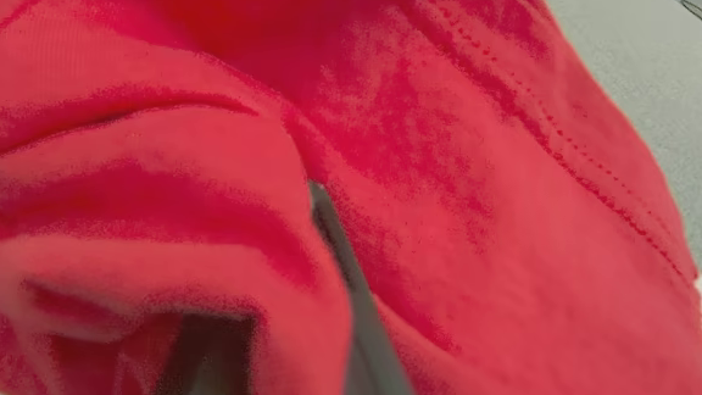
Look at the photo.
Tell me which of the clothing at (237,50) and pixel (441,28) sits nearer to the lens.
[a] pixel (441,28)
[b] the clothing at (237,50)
b
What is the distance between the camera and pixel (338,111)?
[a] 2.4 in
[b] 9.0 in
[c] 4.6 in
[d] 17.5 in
c
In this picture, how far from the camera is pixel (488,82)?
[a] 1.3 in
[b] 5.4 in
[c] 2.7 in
b
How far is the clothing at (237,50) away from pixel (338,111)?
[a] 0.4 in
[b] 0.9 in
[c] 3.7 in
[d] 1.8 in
b
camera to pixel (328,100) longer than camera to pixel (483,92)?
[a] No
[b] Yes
a
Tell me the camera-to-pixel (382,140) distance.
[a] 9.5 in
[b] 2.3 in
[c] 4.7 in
c
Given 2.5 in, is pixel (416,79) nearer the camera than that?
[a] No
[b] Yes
a
